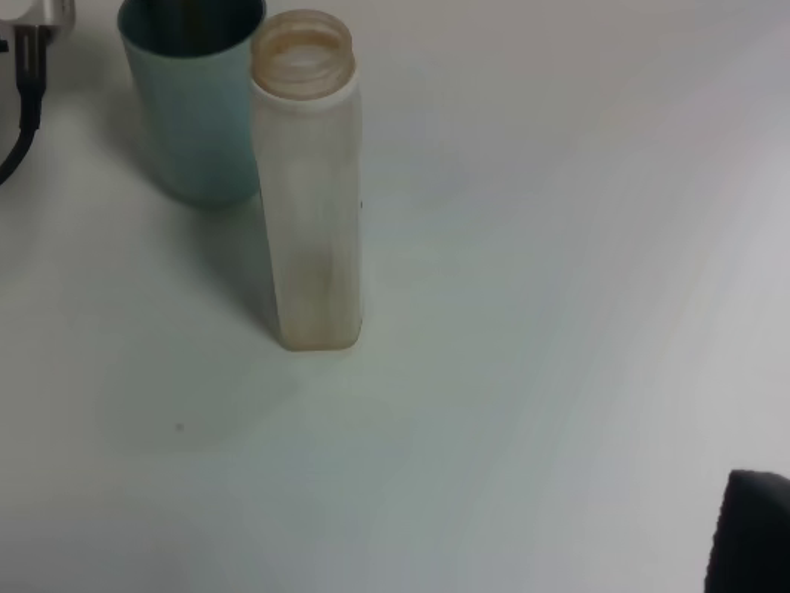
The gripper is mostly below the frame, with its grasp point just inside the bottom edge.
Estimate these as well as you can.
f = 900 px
Reaching the teal cup near <192, 85> means the fingers travel 5 cm left, 2 cm up and 32 cm forward.
